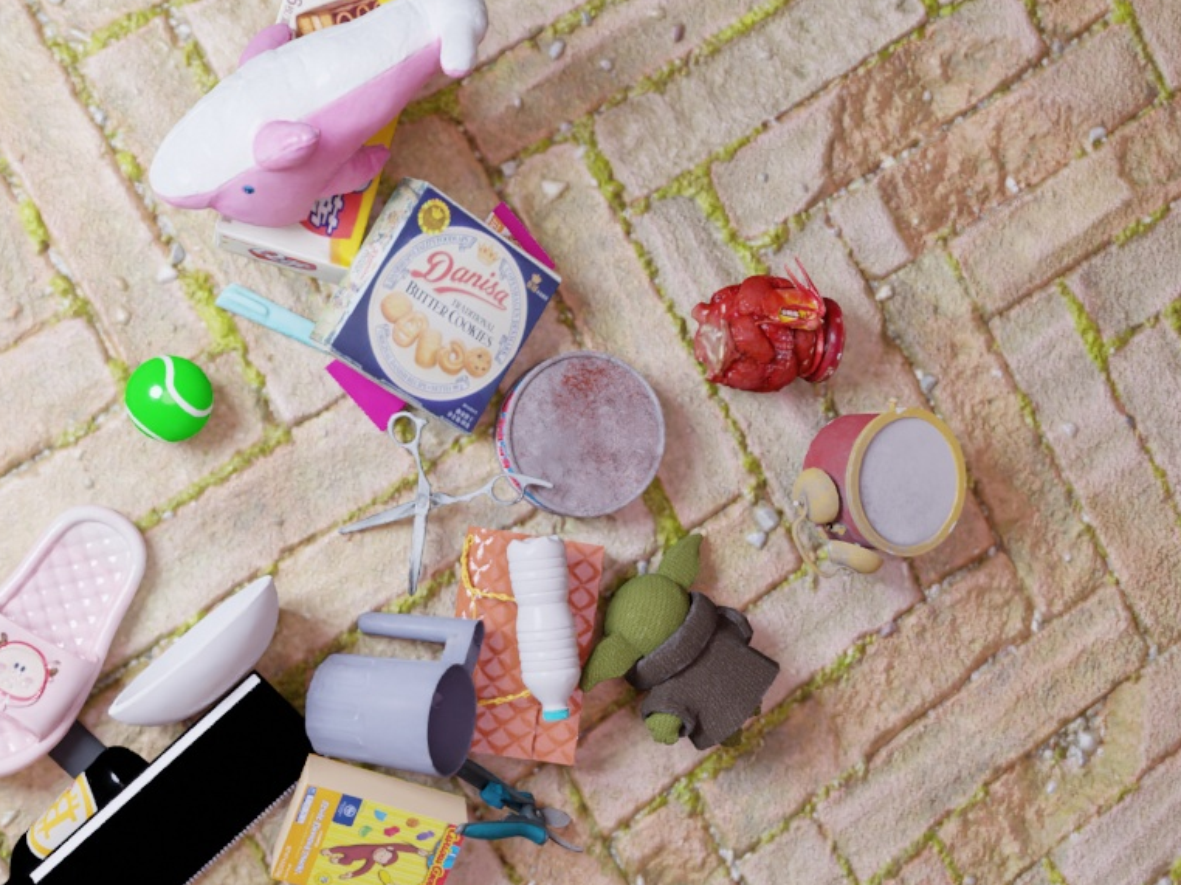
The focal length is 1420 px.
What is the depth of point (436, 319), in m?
1.055
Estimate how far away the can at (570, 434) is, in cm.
112.8
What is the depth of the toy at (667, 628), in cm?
112.3
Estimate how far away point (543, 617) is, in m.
1.040
